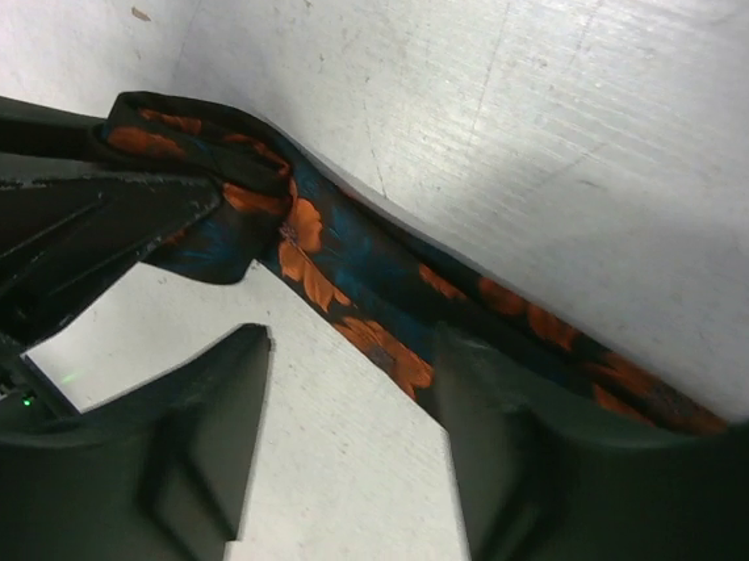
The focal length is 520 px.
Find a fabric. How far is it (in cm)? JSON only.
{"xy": [380, 284], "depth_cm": 17.1}
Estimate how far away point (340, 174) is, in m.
0.177
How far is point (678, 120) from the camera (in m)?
0.114
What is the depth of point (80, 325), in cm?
36.6
